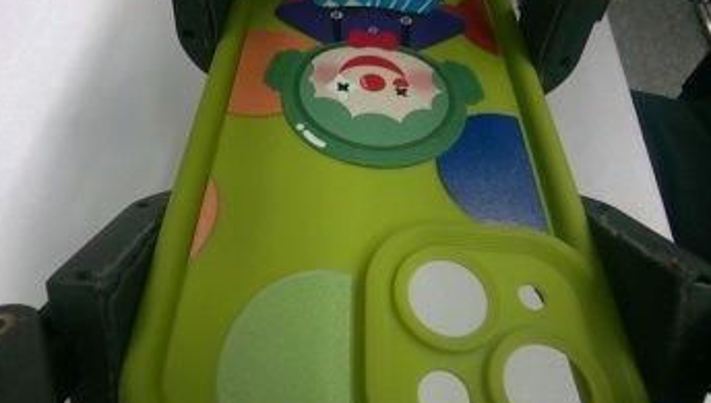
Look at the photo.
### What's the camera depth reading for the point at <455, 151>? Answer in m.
approximately 0.087 meters

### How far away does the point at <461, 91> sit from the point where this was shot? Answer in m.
approximately 0.096 meters

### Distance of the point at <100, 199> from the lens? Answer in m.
approximately 0.163 meters

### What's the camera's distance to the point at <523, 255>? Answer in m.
approximately 0.076 meters

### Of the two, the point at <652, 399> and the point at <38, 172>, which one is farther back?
the point at <38, 172>

